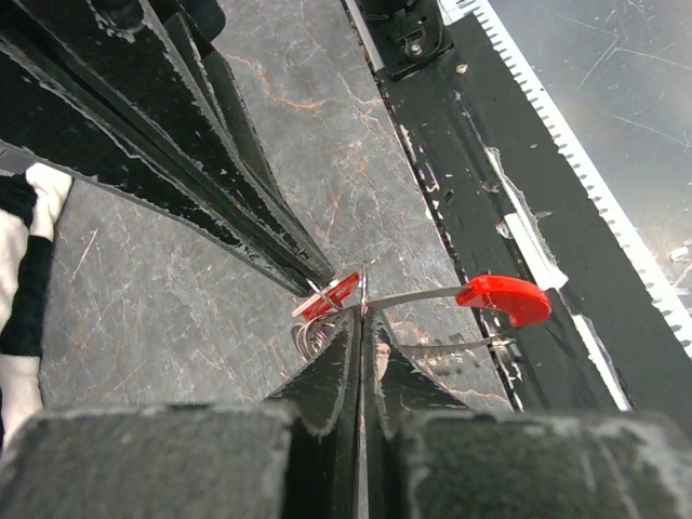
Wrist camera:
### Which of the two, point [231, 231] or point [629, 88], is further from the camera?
Point [629, 88]

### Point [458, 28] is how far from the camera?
0.454 metres

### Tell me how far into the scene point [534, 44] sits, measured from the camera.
0.416 metres

